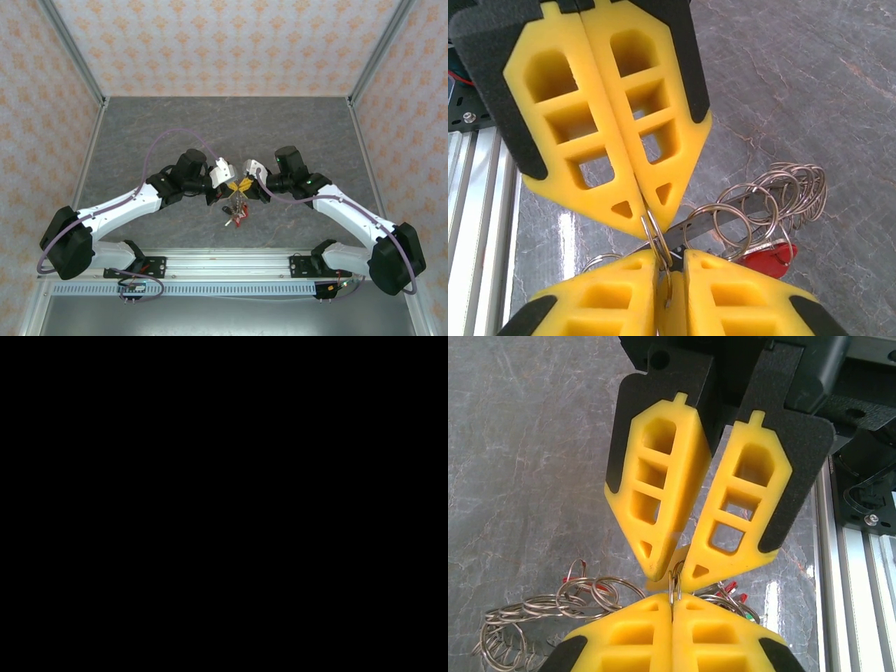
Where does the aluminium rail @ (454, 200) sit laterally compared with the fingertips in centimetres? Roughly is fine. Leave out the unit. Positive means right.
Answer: -22
